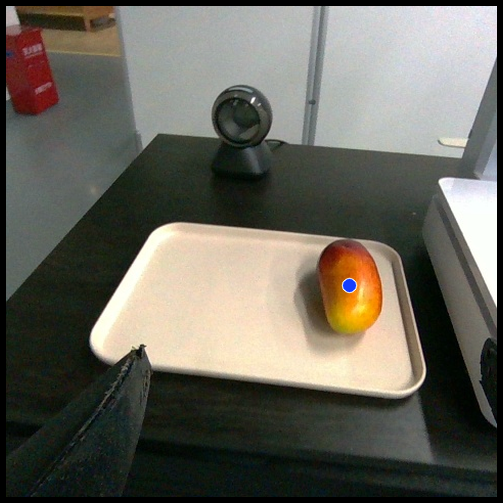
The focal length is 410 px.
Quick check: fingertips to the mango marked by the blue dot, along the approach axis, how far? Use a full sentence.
The remaining forward travel before the fingers are even with the mango marked by the blue dot is 24.1 cm.
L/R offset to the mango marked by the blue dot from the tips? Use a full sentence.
The off-center distance of the mango marked by the blue dot from the gripper centerline is 6.0 cm right.
